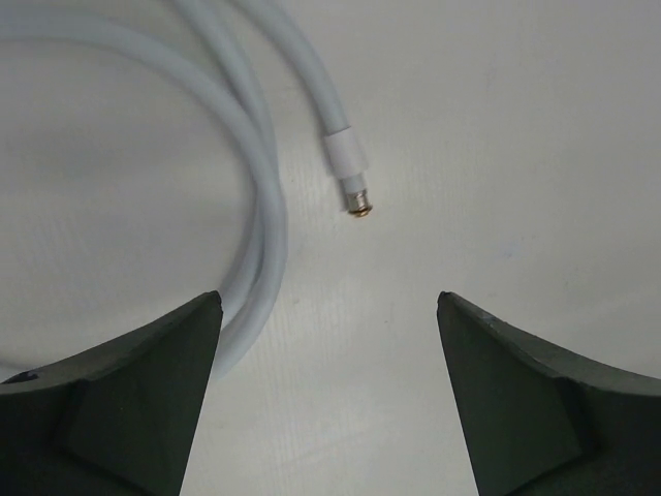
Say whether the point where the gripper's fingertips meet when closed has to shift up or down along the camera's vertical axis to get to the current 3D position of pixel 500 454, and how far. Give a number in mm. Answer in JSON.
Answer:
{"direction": "down", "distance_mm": 30}

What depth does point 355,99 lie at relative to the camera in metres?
0.262

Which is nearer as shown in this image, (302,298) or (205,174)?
(205,174)

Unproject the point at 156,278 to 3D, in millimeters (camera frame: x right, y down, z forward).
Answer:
(-108, 15, 247)

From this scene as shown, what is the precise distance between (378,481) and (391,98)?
12.35 inches

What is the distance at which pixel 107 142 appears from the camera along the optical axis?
221 mm

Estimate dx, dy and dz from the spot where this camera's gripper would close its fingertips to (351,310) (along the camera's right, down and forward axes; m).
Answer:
(0.016, 0.024, 0.150)

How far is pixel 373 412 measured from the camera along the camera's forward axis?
331 mm

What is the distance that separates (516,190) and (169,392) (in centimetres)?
30.4

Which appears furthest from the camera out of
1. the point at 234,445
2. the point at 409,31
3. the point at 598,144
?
the point at 598,144

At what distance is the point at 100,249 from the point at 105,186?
0.037m

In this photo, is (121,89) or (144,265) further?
(144,265)

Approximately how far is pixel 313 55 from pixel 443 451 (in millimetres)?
346

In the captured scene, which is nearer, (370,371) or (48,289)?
(48,289)

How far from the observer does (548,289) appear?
0.366 metres

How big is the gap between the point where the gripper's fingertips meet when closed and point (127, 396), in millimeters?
78

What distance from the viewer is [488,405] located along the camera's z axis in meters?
0.102

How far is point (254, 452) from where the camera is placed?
0.303m

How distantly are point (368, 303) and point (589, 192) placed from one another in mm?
226

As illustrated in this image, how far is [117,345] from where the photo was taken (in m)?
0.095

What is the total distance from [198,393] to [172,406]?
17mm

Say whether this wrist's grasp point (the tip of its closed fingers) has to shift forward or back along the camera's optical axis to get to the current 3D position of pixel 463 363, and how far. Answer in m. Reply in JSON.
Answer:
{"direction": "back", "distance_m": 0.029}

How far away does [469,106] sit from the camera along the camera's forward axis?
292mm

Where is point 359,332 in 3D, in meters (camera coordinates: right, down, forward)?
(0.020, 0.059, 0.307)

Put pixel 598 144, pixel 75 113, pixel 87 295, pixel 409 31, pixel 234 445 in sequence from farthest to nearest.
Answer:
pixel 598 144
pixel 234 445
pixel 409 31
pixel 87 295
pixel 75 113

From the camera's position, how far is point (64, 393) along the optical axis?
6.5cm

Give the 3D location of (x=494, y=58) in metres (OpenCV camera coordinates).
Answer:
(0.116, -0.141, 0.289)
